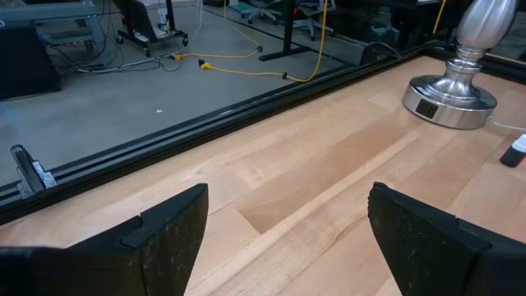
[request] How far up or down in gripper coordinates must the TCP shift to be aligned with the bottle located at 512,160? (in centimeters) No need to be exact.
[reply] Down by 7 centimeters.
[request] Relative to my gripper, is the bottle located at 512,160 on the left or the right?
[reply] Right.
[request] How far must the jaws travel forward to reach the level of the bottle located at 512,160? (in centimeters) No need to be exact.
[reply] About 21 centimeters.
